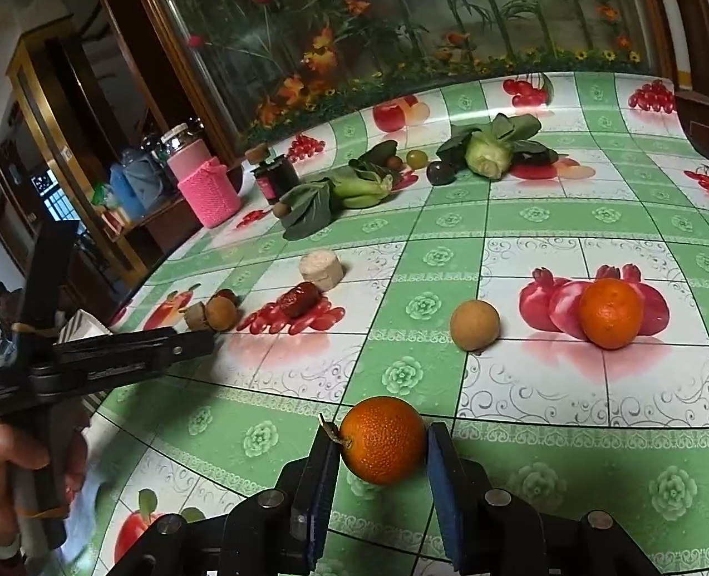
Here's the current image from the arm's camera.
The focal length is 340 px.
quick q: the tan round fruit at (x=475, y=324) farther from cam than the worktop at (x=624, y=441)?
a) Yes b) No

a

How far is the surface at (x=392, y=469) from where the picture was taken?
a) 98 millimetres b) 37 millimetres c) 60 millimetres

a

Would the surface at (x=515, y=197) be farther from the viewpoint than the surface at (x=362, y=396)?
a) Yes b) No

a

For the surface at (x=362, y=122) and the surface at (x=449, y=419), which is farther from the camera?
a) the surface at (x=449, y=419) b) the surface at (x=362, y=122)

b

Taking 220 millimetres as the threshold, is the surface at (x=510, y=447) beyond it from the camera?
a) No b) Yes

a

